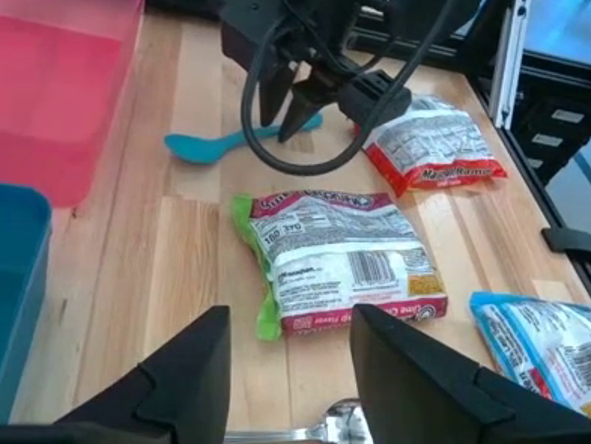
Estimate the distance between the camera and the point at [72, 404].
It's about 24.5cm away.
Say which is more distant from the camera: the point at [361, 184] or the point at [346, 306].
The point at [361, 184] is further away.
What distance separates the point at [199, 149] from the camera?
Approximately 40.4cm.
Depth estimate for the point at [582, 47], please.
About 293.0cm from the camera.
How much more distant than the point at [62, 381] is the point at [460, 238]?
The gap is 18.2cm.
